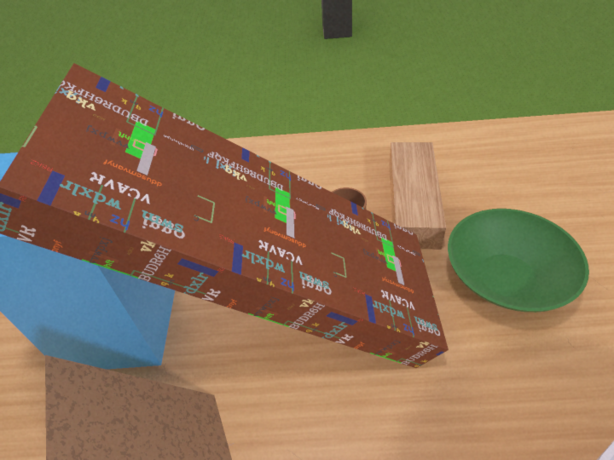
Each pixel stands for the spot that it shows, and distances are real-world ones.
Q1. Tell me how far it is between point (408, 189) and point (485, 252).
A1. 81 millimetres.

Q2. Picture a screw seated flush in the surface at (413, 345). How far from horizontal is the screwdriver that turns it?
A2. 0°.

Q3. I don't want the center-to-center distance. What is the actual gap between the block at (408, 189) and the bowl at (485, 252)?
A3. 6 millimetres.

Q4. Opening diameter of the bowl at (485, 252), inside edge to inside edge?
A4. 92 millimetres.

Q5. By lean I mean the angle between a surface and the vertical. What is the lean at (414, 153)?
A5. 90°.

